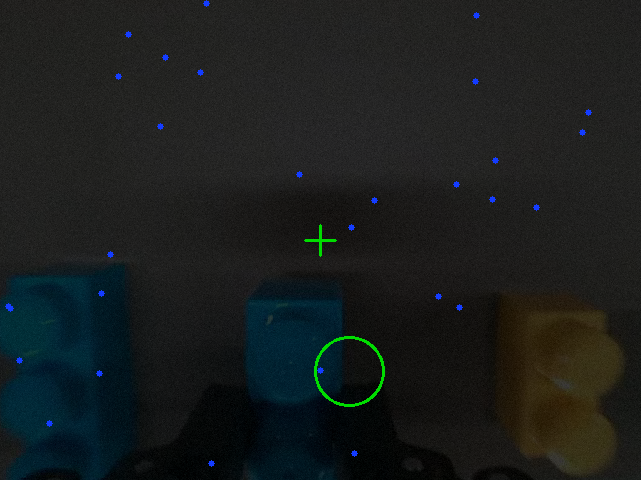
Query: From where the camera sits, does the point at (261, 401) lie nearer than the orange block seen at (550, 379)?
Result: yes
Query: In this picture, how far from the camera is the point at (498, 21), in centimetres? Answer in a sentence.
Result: That's 21.1 centimeters.
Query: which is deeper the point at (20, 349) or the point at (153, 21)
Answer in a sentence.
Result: It's the point at (153, 21).
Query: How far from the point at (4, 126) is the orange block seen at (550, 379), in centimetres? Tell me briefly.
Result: Straight line: 25.9 centimeters.
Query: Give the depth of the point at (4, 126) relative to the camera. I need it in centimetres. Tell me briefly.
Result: Somewhere near 22.1 centimeters.
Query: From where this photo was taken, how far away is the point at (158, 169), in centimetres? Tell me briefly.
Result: About 22.1 centimeters from the camera.
